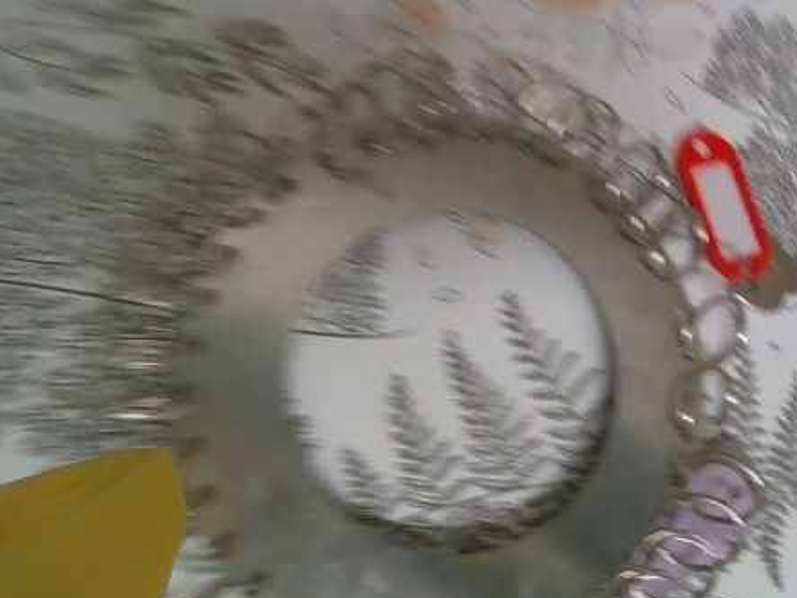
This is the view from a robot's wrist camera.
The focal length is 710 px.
Measure the straight-line distance from the lilac tag at (691, 548) to the red-headed key at (721, 203). No need to be exact. Tell me briefly.

Close to 10 centimetres.

Figure out the length of the red-headed key at (721, 203). No need to be exact. Answer in a sentence.

That's around 5 centimetres.

